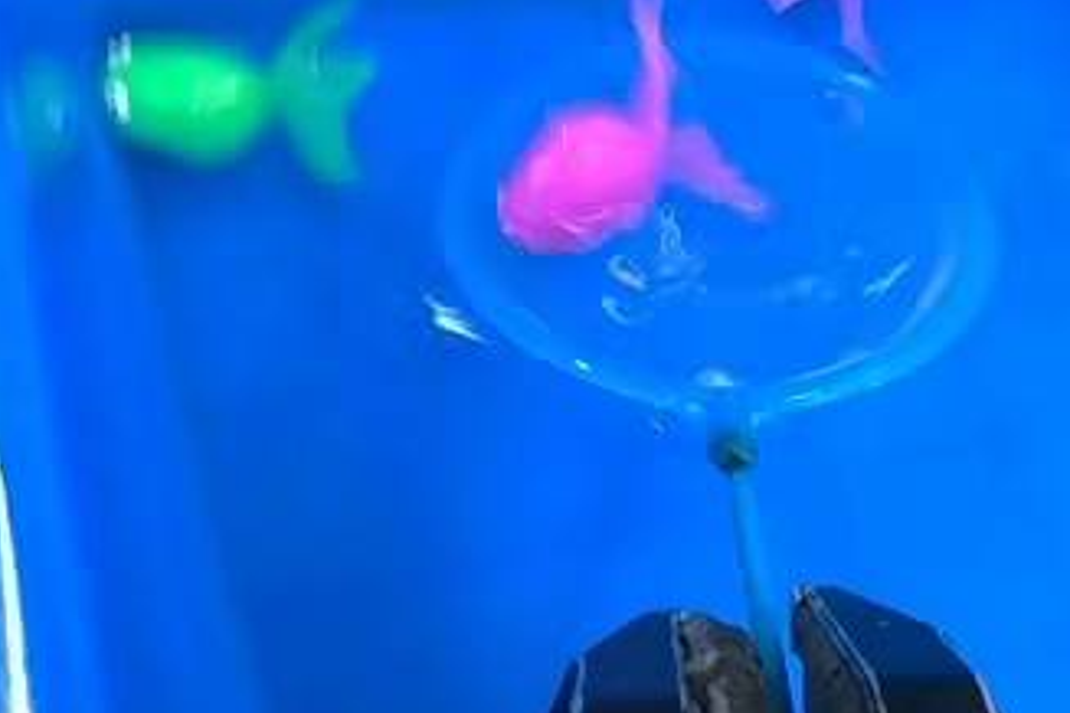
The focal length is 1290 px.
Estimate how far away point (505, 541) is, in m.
0.163
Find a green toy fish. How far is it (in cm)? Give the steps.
Position in the image: (184, 99)
Endpoints: (106, 89), (364, 89)
Apparent span = 364 - 106 = 258 px
True span: about 3.6 cm
Distance = focal length * true span / apparent span = 1290 * 3.6 / 258 = 18.0 cm
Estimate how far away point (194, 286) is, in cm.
17.5
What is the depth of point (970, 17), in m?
0.209
